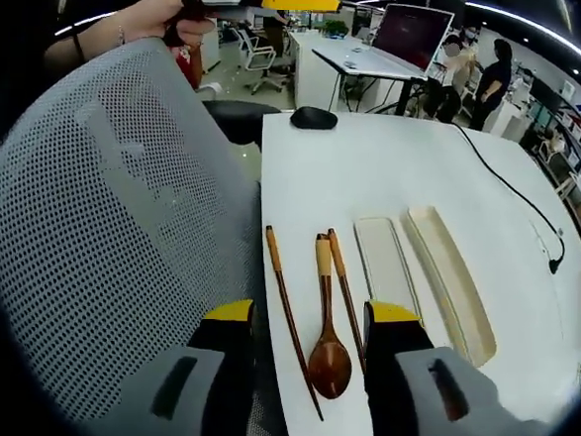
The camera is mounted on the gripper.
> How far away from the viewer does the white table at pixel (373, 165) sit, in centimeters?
34.1
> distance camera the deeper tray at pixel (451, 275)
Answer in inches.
8.1
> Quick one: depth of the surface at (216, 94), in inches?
35.3
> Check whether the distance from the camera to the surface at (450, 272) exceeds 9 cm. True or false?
true
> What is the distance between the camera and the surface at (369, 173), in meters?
0.328
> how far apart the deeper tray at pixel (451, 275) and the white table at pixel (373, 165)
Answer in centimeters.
22.6
